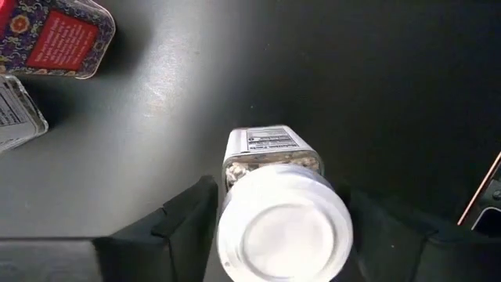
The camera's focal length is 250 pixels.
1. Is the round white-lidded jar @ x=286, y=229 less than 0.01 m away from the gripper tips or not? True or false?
false
